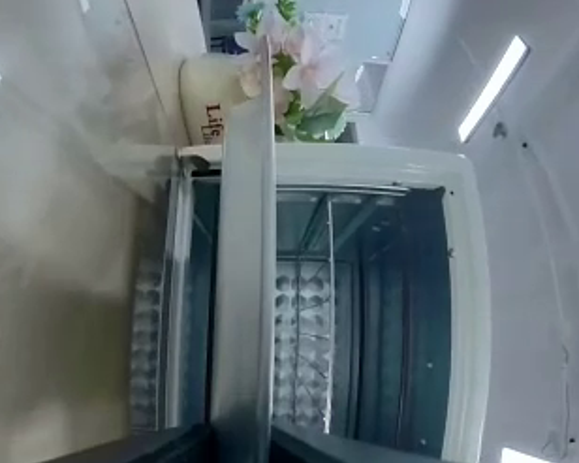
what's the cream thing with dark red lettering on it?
it's a pot or vase holding flowers.
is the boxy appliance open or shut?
it's open, so you can see the rack inside.
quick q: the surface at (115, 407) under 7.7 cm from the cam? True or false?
false
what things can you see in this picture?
there's an open oven-like box with a wire rack inside, a cream vase of pink flowers with green leaves, and some bright lights.
